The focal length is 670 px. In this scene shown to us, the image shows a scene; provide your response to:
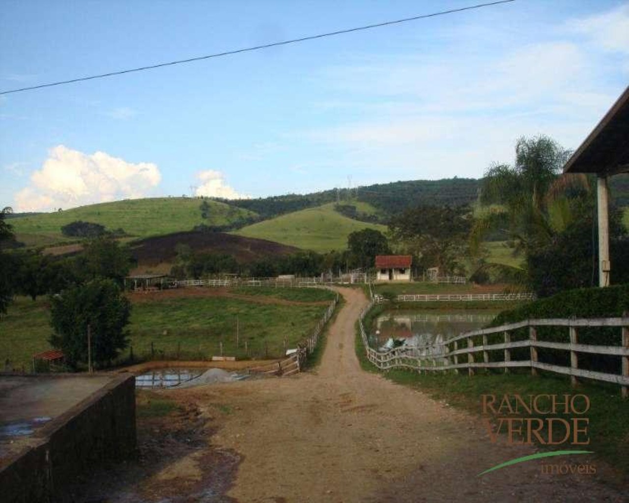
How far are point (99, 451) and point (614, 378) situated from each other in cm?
636

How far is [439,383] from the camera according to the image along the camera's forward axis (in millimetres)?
15344

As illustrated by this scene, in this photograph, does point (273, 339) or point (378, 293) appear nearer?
point (273, 339)

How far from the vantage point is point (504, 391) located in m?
11.2

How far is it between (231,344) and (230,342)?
35.2 inches

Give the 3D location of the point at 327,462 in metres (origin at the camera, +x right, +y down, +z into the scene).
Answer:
(0.16, 2.60, 8.19)

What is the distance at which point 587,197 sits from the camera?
790 inches

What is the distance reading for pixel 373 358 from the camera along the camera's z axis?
27422 mm

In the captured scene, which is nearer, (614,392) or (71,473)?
(71,473)

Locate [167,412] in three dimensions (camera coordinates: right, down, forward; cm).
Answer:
(-287, 314, 1296)

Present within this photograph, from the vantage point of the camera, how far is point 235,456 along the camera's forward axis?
9.00 m

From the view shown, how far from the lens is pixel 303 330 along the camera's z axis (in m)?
49.1

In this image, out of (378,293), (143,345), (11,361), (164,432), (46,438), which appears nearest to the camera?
(46,438)

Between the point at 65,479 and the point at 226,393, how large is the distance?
35.5 ft

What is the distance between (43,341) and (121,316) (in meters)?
13.5

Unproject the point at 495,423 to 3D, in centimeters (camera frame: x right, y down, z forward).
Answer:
(254, 241, 935)

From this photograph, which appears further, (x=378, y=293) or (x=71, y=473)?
(x=378, y=293)

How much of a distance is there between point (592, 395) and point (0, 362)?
131ft

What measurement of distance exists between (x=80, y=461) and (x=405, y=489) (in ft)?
11.6

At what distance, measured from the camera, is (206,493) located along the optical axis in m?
7.10

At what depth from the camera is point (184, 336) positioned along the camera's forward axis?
173 ft

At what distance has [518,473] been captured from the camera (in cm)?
687

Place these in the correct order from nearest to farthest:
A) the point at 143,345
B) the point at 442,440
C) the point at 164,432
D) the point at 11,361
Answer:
the point at 442,440
the point at 164,432
the point at 11,361
the point at 143,345
